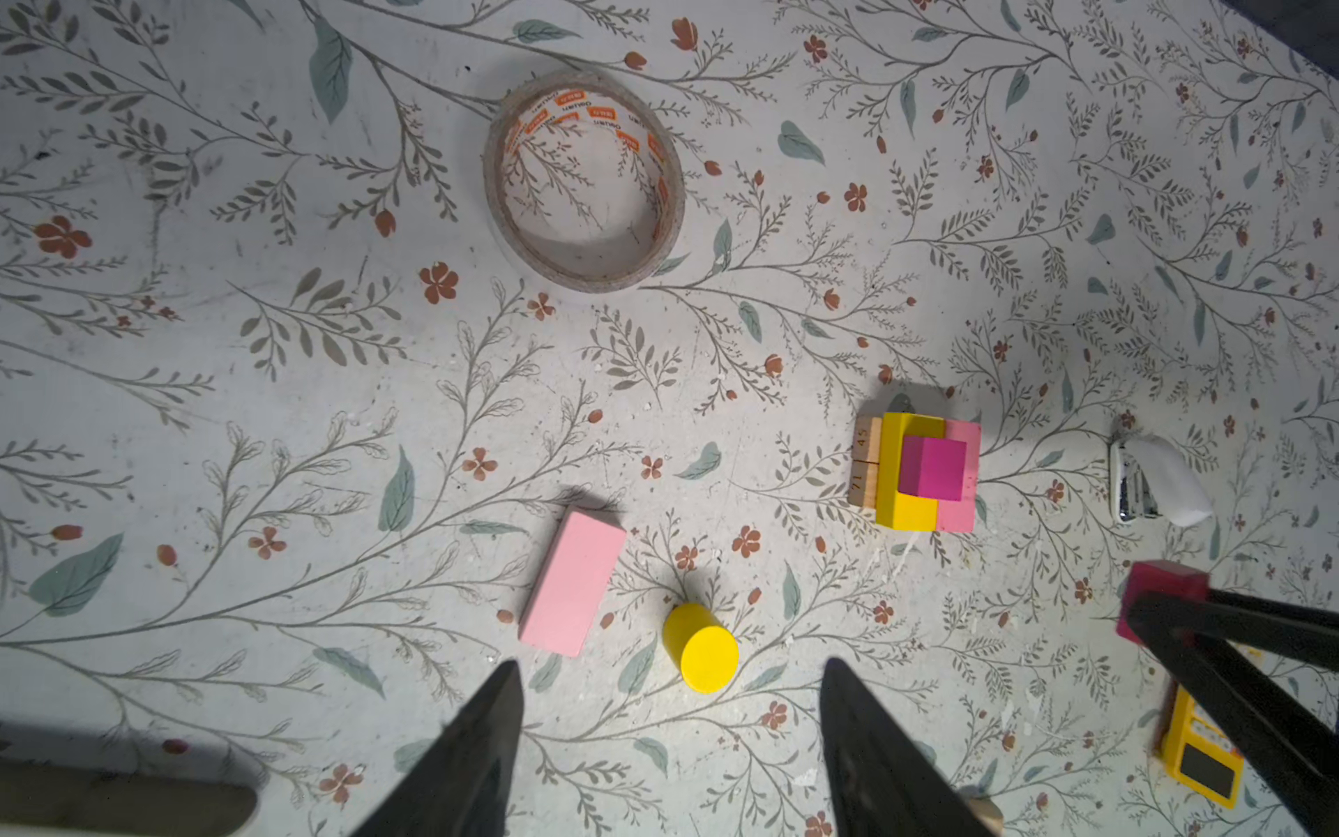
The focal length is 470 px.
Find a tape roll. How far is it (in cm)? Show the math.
Pixel: (583, 176)
Endpoints: (491, 212), (675, 152)
Span in the image = sqrt((675 - 491)^2 + (212 - 152)^2) = 194 px
True span: about 8.9 cm
Distance = focal length * true span / span in the image = 470 * 8.9 / 194 = 21.6 cm
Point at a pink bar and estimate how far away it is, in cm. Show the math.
Pixel: (588, 542)
Endpoints: (541, 572), (603, 597)
Span in the image = sqrt((603 - 541)^2 + (597 - 572)^2) = 67 px
True span: about 3.1 cm
Distance = focal length * true span / span in the image = 470 * 3.1 / 67 = 21.7 cm
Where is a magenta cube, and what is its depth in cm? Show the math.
Pixel: (932, 472)
Endpoints: (901, 464), (964, 472)
Span in the image = sqrt((964 - 901)^2 + (472 - 464)^2) = 64 px
True span: about 3.4 cm
Distance = focal length * true span / span in the image = 470 * 3.4 / 64 = 25.0 cm
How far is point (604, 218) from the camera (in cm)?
23.7
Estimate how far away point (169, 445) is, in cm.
18.6
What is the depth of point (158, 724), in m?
0.186
